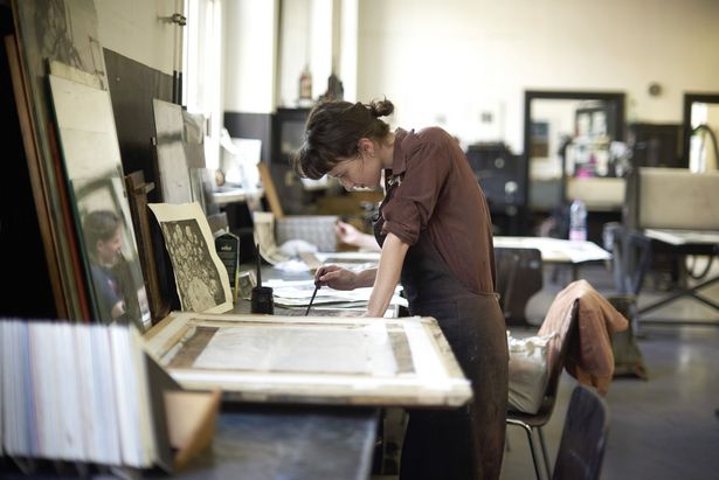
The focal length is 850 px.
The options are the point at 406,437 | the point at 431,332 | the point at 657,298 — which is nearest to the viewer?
the point at 431,332

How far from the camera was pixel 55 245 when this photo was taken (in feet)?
5.45

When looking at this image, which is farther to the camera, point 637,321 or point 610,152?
point 610,152

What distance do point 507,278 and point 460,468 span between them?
351 cm

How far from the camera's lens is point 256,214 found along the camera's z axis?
183 inches

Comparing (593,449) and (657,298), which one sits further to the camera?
(657,298)

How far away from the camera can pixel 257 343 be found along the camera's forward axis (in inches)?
74.8

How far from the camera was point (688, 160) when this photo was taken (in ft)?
40.0

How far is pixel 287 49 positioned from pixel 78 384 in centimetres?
650

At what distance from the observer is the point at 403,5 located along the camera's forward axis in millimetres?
12031

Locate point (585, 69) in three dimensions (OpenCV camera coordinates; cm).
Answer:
(322, -243, 1210)

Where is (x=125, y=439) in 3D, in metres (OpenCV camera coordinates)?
(-0.35, 0.30, 1.26)

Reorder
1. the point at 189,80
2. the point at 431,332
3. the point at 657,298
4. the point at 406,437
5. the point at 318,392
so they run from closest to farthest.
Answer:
1. the point at 318,392
2. the point at 431,332
3. the point at 406,437
4. the point at 189,80
5. the point at 657,298

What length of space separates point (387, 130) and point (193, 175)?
0.96m

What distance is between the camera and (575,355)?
322 centimetres

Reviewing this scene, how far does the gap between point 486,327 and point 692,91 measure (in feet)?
35.5

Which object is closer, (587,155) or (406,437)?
(406,437)

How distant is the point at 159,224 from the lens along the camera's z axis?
2.46 meters

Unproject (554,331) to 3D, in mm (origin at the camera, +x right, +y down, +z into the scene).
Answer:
(762, 356, 3312)

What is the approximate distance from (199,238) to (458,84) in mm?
9695

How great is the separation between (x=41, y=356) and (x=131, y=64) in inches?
71.2

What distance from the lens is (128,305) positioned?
1970 millimetres

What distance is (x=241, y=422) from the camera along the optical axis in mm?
1518
